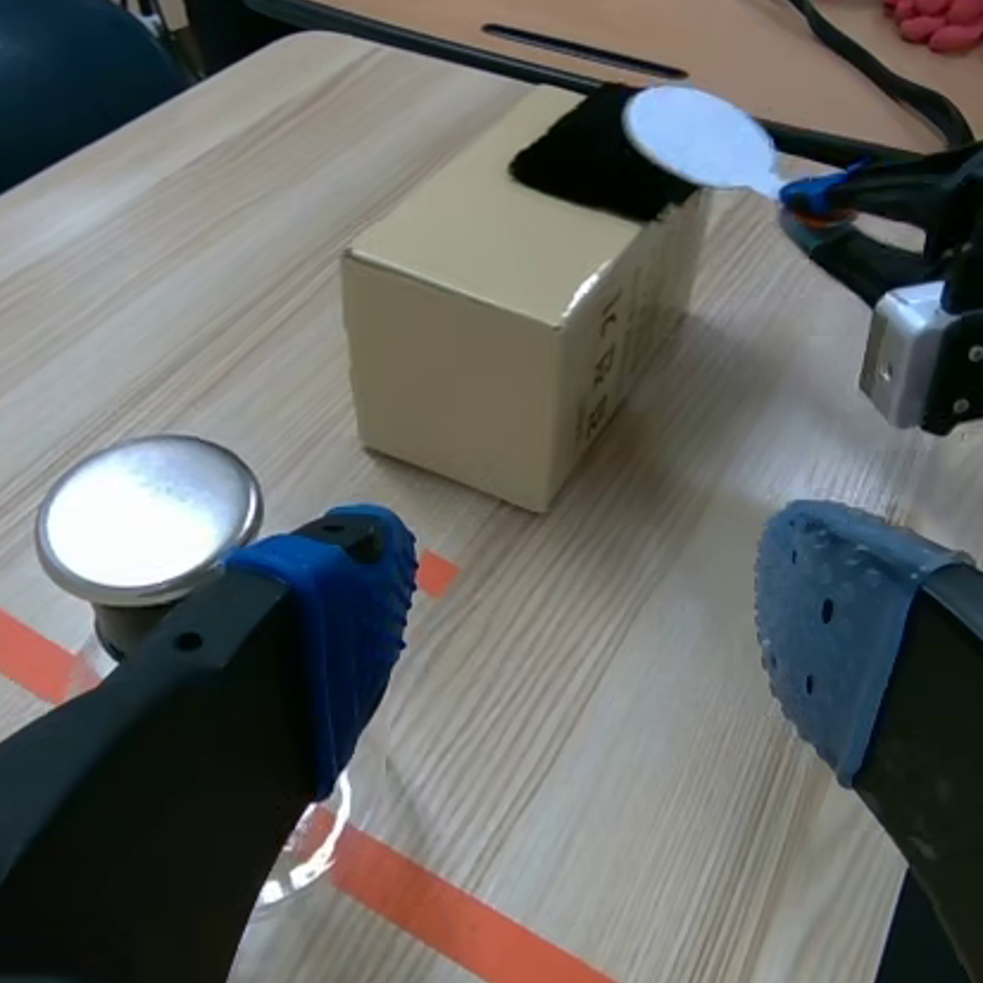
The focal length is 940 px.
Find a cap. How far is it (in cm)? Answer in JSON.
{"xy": [148, 515], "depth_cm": 20.8}
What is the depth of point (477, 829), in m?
0.319
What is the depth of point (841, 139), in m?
0.635
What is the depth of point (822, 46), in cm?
74.0
